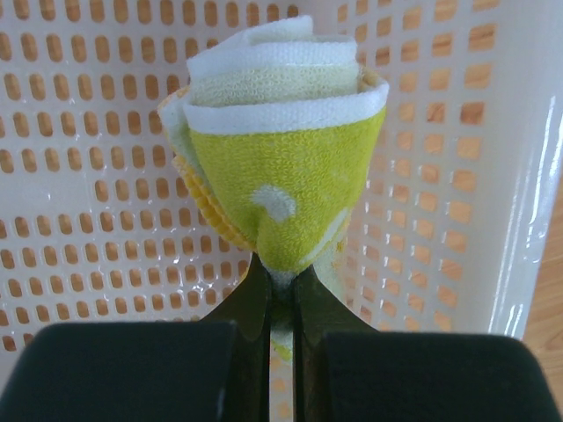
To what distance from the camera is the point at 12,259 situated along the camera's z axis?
0.555ft

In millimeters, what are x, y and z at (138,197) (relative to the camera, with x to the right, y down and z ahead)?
(-75, -8, 172)

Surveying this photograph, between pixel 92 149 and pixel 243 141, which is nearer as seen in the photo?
pixel 243 141

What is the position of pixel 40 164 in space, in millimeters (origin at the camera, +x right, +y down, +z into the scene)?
(-116, -23, 160)

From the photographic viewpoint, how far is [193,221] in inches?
7.11

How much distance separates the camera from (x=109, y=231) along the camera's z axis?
174 mm

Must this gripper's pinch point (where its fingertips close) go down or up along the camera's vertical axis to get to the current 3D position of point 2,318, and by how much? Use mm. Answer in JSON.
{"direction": "down", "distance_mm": 34}

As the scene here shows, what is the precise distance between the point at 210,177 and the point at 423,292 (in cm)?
9.8

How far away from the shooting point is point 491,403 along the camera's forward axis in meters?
0.029

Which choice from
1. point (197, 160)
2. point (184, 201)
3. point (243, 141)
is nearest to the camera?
point (243, 141)

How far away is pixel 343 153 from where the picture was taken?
94 millimetres

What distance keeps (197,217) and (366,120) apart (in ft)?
0.373

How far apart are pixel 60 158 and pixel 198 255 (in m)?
0.081

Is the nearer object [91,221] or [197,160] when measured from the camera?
[197,160]

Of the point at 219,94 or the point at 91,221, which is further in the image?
the point at 91,221

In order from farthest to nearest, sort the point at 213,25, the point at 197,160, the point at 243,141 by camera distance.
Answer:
1. the point at 213,25
2. the point at 197,160
3. the point at 243,141

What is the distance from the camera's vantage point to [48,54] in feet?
0.486

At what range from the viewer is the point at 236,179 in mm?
97

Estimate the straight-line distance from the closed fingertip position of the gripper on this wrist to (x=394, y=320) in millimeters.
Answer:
60

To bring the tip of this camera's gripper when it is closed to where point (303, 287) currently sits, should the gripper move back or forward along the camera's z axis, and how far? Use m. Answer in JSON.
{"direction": "back", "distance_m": 0.048}

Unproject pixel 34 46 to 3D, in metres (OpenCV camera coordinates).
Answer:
(-0.109, -0.072, 0.146)

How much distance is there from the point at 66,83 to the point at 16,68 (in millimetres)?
20

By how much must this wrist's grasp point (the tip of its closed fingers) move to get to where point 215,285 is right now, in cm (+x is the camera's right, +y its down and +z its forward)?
(-4.0, 2.0, 4.5)

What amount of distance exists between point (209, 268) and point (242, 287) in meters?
0.094

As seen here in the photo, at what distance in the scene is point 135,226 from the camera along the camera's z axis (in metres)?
0.176

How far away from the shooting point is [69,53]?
14.9 cm

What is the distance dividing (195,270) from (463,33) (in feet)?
0.526
